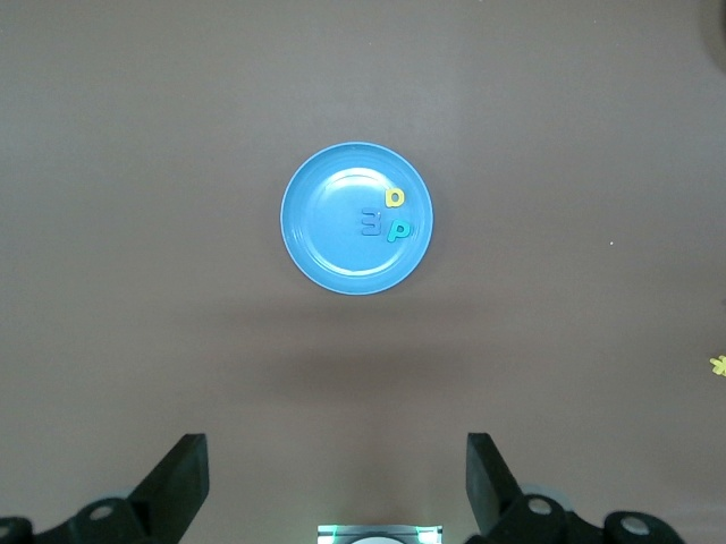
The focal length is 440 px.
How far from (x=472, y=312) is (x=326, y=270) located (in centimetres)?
21.1

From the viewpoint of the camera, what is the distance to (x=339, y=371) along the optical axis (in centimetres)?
62.8

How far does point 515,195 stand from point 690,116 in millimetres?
244

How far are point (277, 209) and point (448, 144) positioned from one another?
242mm

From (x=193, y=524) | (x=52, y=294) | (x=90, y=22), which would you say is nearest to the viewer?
(x=90, y=22)

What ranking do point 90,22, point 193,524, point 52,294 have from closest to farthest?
point 90,22
point 52,294
point 193,524

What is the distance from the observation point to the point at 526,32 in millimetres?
549

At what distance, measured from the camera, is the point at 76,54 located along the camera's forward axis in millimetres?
550

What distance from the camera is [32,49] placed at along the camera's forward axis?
0.549 meters

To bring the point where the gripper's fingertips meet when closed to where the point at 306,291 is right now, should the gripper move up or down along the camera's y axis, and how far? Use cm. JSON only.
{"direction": "up", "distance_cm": 4.2}

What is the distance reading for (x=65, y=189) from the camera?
58.1cm

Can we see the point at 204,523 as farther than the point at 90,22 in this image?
Yes

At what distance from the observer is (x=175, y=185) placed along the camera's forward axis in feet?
1.905

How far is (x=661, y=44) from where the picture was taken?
55.2 cm

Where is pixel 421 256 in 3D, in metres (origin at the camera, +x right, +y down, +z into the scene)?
(0.072, -0.026, 0.576)

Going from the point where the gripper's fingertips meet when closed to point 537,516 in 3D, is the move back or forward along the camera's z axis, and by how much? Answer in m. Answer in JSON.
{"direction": "back", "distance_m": 0.064}

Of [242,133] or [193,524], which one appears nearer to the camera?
[242,133]

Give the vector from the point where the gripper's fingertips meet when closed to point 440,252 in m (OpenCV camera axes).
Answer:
(0.111, -0.096, 0.436)

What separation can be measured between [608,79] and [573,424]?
0.478 metres

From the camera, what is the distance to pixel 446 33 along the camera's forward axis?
0.549 m

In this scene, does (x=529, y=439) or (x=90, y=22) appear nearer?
(x=90, y=22)

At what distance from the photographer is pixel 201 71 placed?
1.822 ft

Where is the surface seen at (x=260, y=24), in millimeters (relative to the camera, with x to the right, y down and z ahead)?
(-133, -316, 546)

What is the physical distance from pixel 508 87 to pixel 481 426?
47.0cm

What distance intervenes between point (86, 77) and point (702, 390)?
94.8 centimetres

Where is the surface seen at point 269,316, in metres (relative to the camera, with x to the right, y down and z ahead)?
(-0.135, 0.056, 0.614)

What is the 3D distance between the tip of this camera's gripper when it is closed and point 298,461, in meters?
0.539
